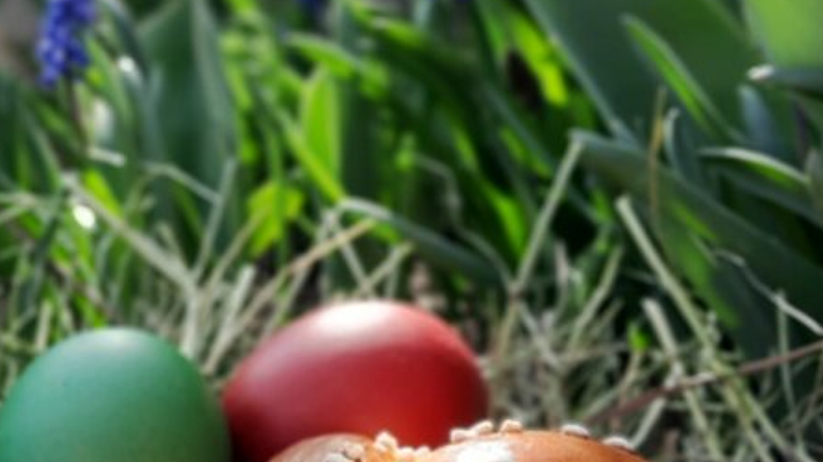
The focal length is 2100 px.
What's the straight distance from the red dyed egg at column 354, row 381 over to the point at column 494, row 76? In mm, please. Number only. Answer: 144
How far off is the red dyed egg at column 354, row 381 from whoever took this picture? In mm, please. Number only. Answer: 419
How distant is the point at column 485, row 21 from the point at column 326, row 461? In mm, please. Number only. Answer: 208
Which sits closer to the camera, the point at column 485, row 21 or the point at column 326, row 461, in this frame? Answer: point at column 326, row 461
